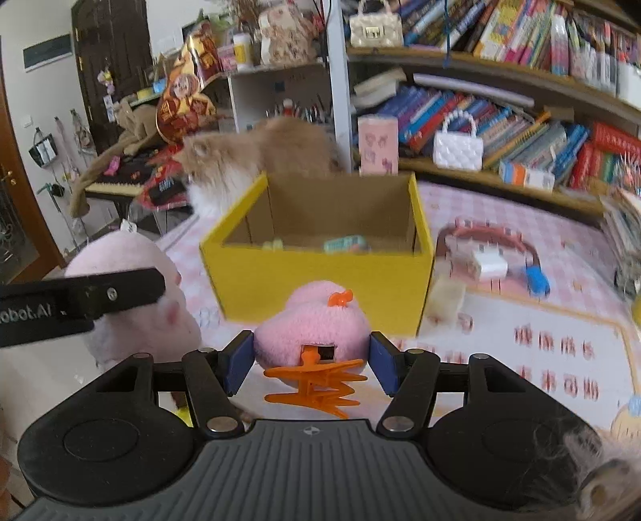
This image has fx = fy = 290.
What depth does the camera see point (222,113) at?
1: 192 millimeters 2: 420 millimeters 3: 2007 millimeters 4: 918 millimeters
4
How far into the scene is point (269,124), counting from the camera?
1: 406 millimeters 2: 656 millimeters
2
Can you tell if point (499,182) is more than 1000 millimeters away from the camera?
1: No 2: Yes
1
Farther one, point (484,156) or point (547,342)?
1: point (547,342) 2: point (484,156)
2
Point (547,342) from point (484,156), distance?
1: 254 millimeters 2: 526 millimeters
2
